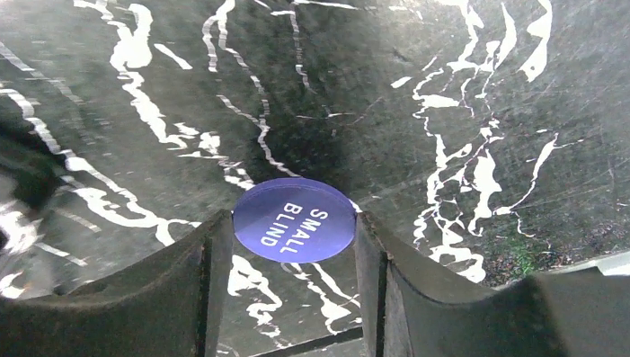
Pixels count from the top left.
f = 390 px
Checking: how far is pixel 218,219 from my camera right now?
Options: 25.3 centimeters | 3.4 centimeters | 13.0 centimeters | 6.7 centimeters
13.0 centimeters
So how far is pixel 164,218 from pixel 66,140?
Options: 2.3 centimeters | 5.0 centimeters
5.0 centimeters
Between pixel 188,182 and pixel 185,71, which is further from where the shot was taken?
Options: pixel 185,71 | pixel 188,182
pixel 188,182
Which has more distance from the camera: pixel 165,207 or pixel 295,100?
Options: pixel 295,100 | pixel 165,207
pixel 165,207
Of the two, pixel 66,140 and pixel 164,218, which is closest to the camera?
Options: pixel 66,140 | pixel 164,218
pixel 66,140
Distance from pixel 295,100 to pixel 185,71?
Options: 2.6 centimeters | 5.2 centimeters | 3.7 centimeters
3.7 centimeters
